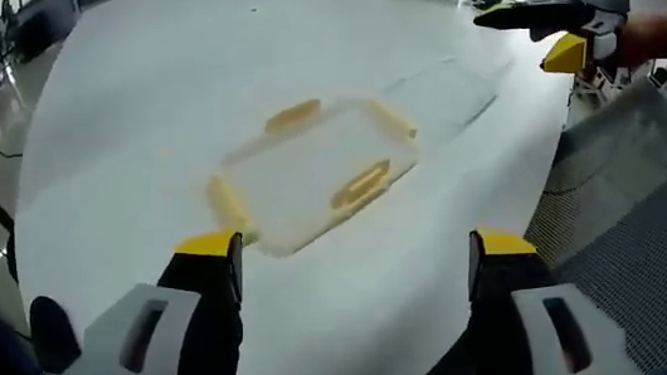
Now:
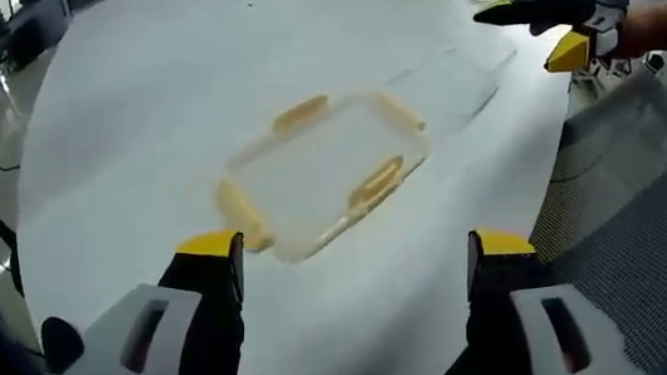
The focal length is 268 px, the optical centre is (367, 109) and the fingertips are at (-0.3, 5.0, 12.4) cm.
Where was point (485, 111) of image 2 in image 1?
[480, 119]
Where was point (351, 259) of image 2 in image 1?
[334, 258]
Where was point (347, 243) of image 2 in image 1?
[331, 242]
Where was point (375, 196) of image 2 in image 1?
[360, 199]
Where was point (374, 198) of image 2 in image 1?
[359, 200]
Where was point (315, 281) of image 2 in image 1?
[298, 276]
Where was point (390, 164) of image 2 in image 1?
[375, 167]
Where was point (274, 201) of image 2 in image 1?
[262, 199]
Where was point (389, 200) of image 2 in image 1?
[375, 203]
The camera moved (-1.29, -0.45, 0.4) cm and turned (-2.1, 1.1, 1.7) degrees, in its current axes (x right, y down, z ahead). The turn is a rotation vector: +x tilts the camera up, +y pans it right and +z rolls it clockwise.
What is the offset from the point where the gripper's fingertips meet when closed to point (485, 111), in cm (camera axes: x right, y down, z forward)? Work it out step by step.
Match in image 1: (480, 119)
Lens distortion: too large to triangulate
Depth ≈ 32.6 cm
Right of the camera ≈ 15.5 cm
Down from the camera ≈ 0.3 cm
Offset = (right, down, depth) - fingertips = (15.5, 0.3, 32.6) - (-0.3, 5.0, 12.4) = (15.8, -4.7, 20.2) cm
Would closing now pinch that exact spot? no
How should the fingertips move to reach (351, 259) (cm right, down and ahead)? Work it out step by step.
Match in image 1: (334, 258)
Lens distortion: too large to triangulate
Depth ≈ 16.8 cm
Right of the camera ≈ -1.1 cm
Down from the camera ≈ 10.7 cm
Offset = (right, down, depth) - fingertips = (-1.1, 10.7, 16.8) - (-0.3, 5.0, 12.4) = (-0.8, 5.7, 4.4) cm
Would closing now pinch that exact spot? no
